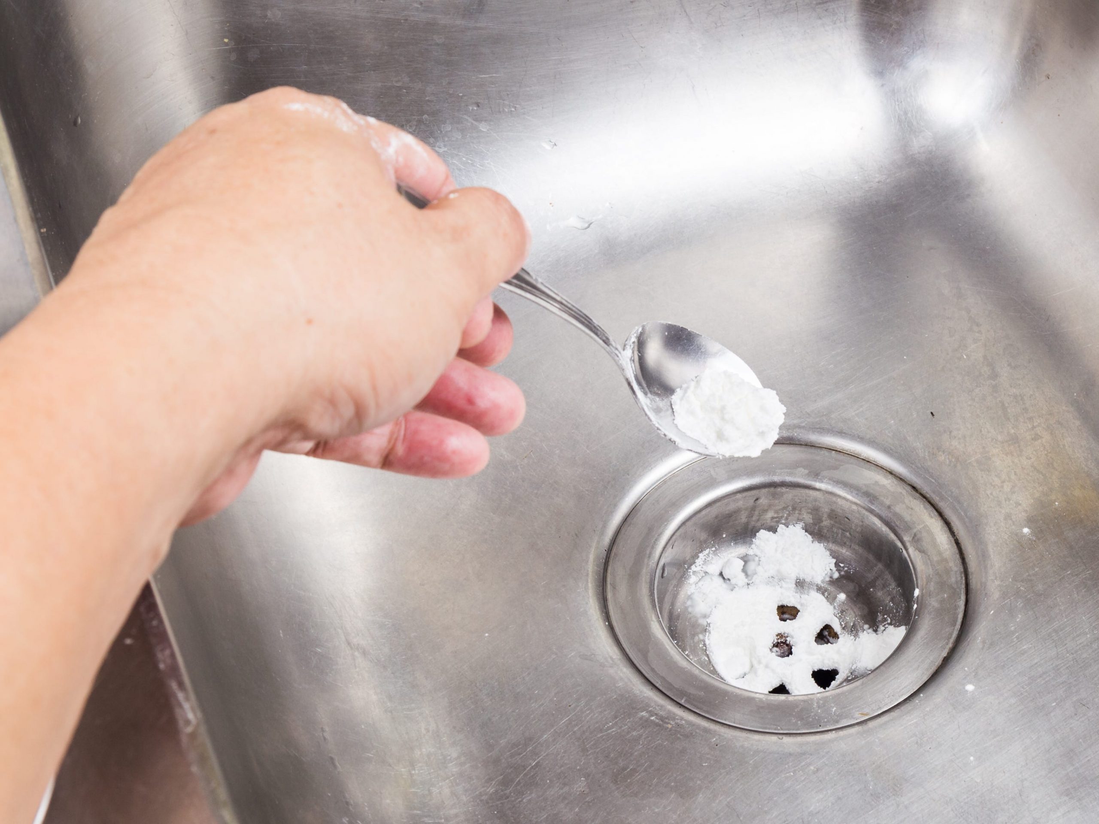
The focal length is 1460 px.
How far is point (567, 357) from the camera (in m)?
0.47
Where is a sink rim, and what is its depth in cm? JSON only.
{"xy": [765, 471], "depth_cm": 45.1}
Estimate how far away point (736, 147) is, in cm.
50.3
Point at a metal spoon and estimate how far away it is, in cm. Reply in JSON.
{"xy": [641, 353], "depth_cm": 44.2}
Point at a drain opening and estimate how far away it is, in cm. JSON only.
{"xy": [780, 605], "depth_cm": 45.6}
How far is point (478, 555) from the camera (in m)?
0.43
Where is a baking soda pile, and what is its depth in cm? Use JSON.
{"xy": [779, 616], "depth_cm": 45.4}
